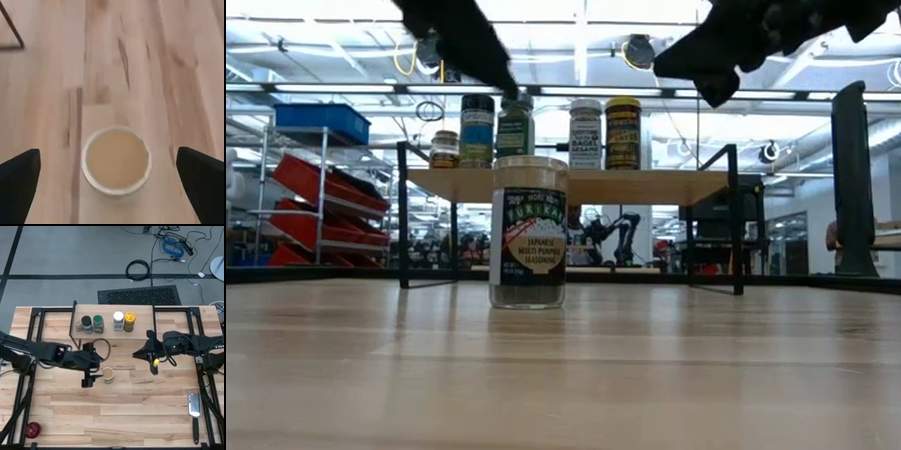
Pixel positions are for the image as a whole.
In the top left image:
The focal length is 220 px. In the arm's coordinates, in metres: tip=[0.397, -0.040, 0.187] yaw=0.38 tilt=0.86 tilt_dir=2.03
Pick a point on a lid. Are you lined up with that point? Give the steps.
Lid: pixel (117, 162)
Spot straight below the gripper: (113, 189)
Error right in the image ≈ 0.005 m
Error up in the image ≈ 0.022 m
Image right, in the arm's axes = (cos(yaw), sin(yaw)) = (cos(0.38), sin(0.38)) = (0.929, 0.371)
Image up, in the arm's axes = (-sin(yaw), cos(yaw)) = (-0.371, 0.929)
Move = error right × image right + error up × image up = 0.005 × (0.929, 0.371) + 0.022 × (-0.371, 0.929) = (-0.004, 0.022) m
New position = tip + move = (0.397, -0.040) + (-0.004, 0.022) = (0.393, -0.018) m
Length of the move = √((-0.004)² + 0.022²) = 0.022 m
Lined up (within 0.02 m)? 0.022 ≥ 0.02, so no
